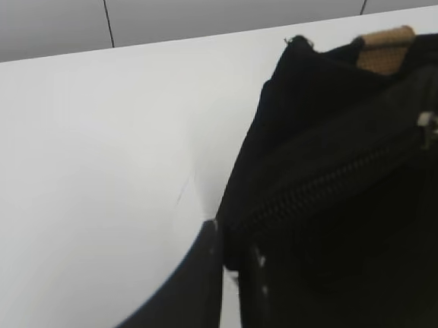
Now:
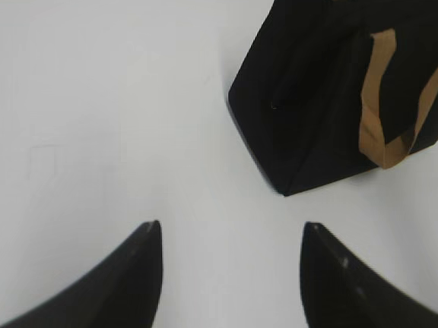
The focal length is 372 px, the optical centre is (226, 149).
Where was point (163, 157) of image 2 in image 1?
out of view
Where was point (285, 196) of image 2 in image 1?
out of view
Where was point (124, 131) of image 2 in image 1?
out of view
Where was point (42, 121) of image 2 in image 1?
out of view
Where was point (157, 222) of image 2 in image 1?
on the gripper
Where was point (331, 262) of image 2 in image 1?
on the gripper
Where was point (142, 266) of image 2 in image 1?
on the gripper
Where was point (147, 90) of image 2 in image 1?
[11, 235]
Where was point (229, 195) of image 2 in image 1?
out of view
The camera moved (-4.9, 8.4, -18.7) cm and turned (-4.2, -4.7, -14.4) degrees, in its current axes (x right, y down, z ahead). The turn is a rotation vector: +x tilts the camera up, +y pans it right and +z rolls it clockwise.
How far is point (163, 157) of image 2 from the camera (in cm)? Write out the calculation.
In image 1: out of view, so can't triangulate
Depth ≈ 44.3 cm
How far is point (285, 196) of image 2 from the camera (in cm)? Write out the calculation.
In image 1: out of view, so can't triangulate
Depth ≈ 42.8 cm
